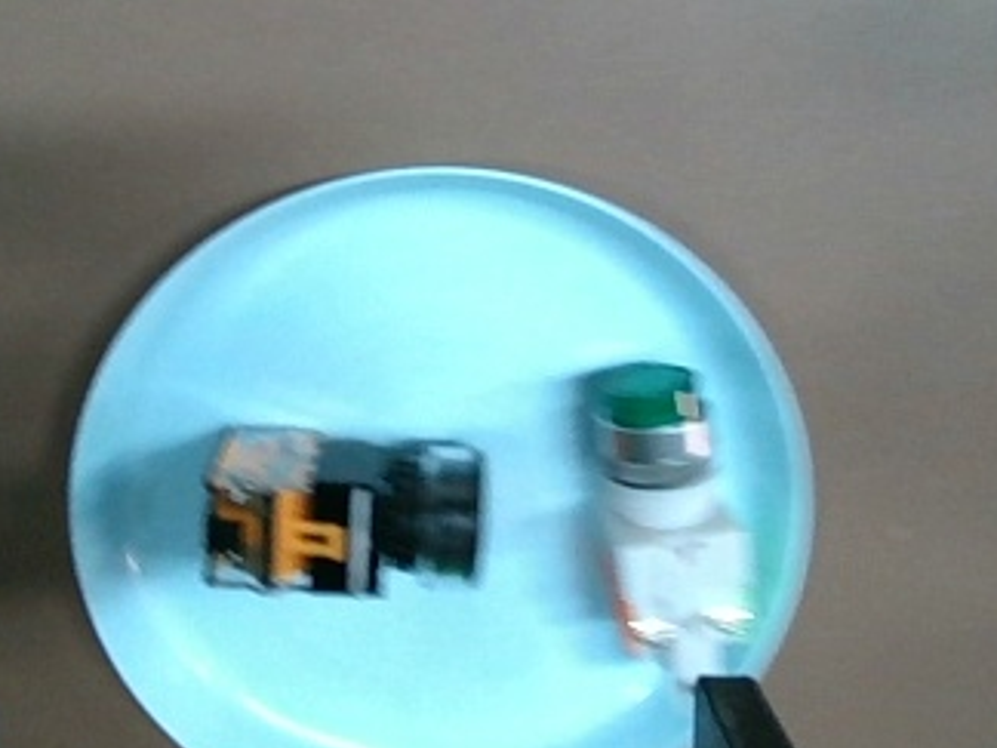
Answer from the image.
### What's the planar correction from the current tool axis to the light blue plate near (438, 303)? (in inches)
right by 0.5 and up by 1.5

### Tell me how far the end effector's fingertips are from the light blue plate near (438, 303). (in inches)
5.7

